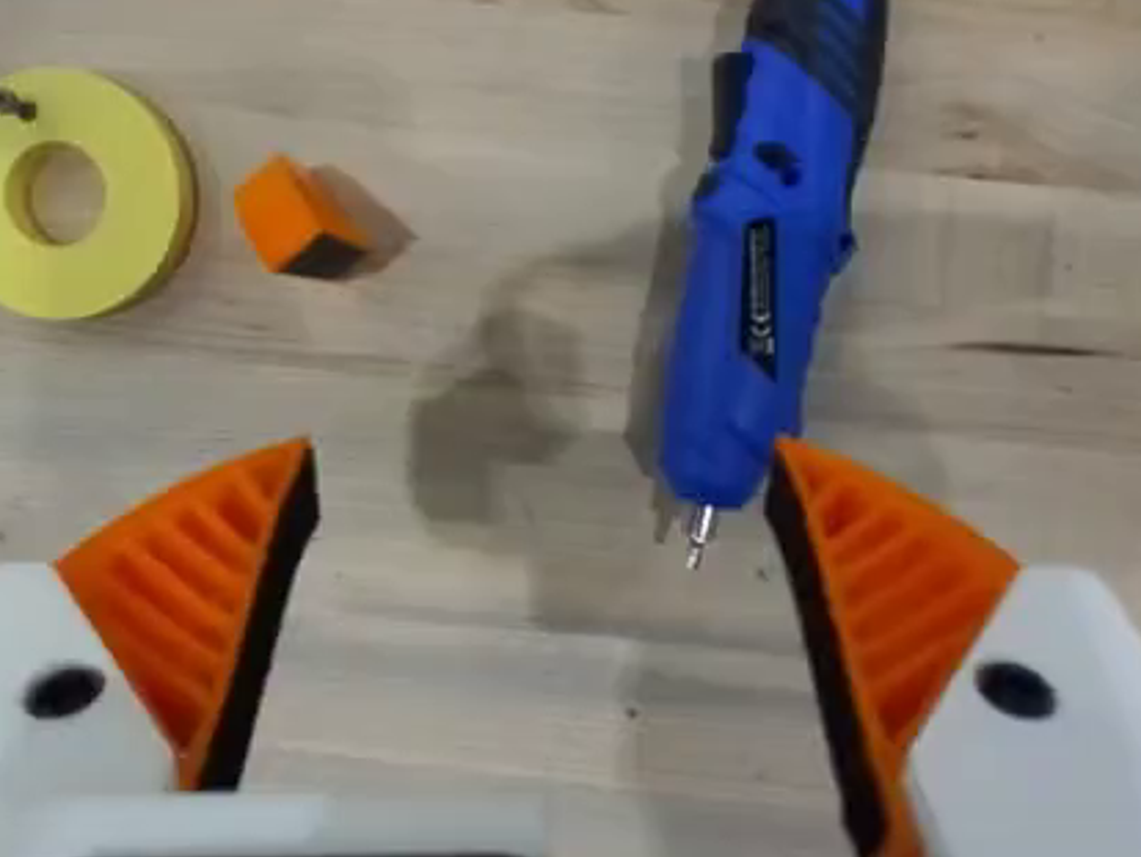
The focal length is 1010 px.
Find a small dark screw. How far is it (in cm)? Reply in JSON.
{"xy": [23, 108], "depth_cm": 35.4}
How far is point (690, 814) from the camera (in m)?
0.389
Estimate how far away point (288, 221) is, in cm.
29.3
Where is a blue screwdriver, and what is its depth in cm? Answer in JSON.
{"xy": [789, 197], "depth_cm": 32.7}
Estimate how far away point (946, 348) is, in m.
0.371
